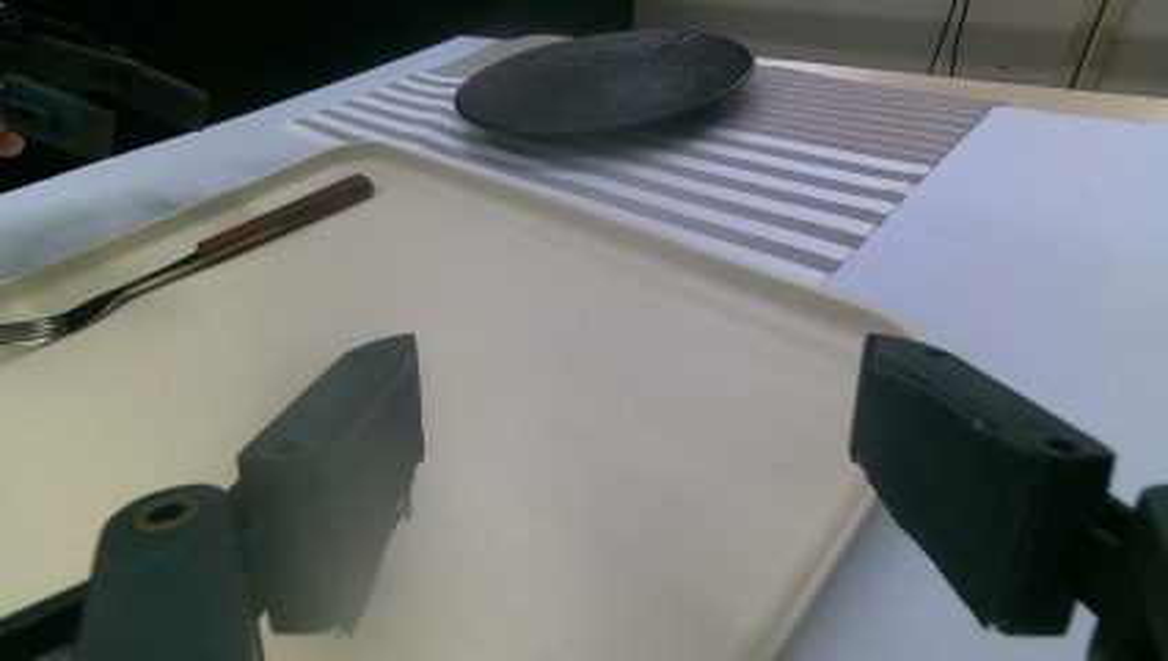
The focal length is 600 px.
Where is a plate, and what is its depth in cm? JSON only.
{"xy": [607, 75], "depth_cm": 45.4}
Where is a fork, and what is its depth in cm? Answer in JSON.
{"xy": [207, 260], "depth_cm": 30.9}
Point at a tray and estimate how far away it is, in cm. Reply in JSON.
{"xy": [579, 359], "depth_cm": 21.8}
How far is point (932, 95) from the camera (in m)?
0.37
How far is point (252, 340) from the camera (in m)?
0.25
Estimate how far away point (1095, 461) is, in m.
0.06
